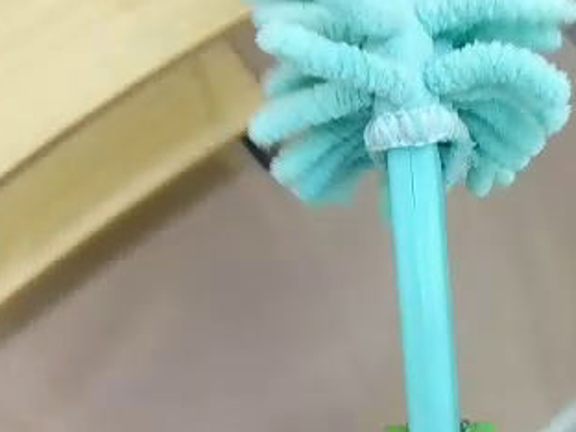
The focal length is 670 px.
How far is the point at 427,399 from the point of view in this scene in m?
0.111

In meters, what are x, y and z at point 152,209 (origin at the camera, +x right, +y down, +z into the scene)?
(-0.140, -0.008, 0.682)

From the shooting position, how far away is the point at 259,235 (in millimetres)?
684

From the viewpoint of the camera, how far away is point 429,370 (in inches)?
4.36

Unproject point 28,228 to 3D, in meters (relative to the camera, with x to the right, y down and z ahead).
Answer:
(-0.206, 0.006, 0.506)

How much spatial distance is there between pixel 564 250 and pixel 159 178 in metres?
0.454

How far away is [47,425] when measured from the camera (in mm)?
622

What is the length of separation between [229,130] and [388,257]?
242 millimetres

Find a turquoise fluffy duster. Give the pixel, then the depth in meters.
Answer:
[397, 2], 0.108 meters

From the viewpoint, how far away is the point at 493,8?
10.8cm

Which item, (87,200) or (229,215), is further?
(229,215)

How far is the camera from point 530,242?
0.706 metres

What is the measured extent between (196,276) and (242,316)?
0.062 meters

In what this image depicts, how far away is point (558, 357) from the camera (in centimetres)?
67.6

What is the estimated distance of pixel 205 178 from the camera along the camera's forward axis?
2.276 ft

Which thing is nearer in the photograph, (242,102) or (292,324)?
(242,102)

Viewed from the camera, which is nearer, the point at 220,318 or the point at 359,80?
the point at 359,80

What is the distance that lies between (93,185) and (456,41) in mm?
444
